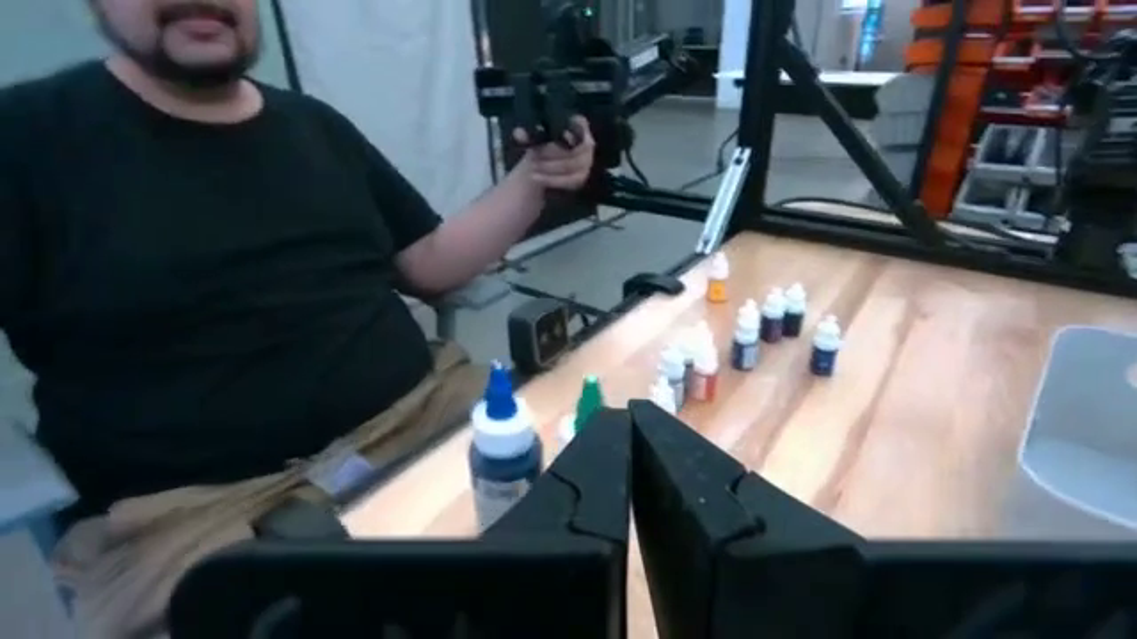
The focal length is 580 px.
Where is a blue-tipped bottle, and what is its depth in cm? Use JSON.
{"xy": [507, 442], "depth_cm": 25.3}
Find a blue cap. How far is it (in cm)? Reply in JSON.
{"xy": [500, 389], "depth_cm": 25.1}
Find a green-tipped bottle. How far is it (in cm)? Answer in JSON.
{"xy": [590, 393], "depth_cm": 23.8}
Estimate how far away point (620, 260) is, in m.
2.86
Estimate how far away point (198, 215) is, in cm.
59.9
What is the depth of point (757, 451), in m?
0.38
